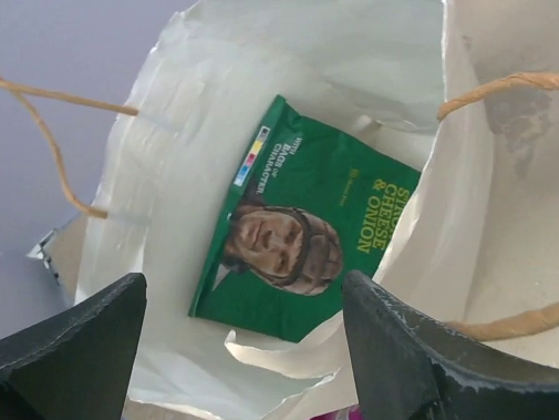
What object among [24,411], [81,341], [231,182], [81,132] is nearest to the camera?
[24,411]

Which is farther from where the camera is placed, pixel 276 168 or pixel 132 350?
pixel 276 168

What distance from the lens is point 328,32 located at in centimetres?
28.9

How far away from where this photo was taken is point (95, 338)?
0.101 metres

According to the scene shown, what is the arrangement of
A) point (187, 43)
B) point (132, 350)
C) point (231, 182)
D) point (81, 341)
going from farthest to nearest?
point (231, 182)
point (187, 43)
point (132, 350)
point (81, 341)

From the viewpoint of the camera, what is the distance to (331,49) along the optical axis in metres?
0.312

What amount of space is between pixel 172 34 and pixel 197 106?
50mm

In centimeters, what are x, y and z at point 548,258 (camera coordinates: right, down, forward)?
(25.8, 4.7, 41.7)

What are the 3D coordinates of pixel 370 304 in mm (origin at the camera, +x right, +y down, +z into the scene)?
(24, 25, 114)

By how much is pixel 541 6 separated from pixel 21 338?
0.562 m

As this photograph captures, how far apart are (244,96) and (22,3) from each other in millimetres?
237

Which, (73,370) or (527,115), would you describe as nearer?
(73,370)

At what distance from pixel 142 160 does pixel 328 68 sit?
16.4 centimetres

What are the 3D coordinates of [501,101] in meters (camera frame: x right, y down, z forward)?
(0.236, -0.115, 0.460)

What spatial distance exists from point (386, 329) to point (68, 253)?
62.1 cm

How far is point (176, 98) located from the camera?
279 millimetres

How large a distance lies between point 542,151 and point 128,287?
44.6 centimetres

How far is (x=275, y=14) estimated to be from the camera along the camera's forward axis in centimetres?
26.4

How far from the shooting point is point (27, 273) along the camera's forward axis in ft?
2.029

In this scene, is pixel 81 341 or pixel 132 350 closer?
pixel 81 341

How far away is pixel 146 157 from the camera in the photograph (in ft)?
0.925

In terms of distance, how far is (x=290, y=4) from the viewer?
0.828ft

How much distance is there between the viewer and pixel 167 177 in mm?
302
